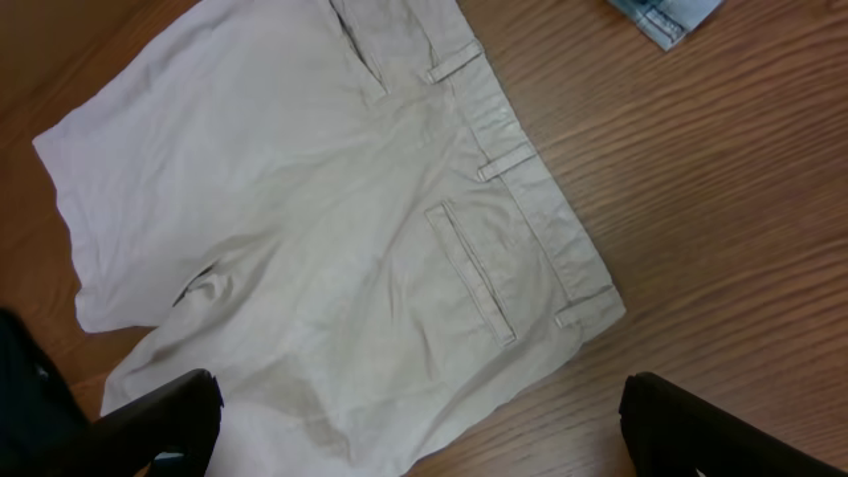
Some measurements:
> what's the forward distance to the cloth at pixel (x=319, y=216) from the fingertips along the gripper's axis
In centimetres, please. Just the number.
34.0
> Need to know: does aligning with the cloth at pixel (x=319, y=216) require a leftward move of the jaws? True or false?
True.
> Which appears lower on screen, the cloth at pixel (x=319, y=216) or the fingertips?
The fingertips.
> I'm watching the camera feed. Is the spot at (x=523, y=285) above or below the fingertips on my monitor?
Above.
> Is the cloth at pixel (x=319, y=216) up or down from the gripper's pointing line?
down
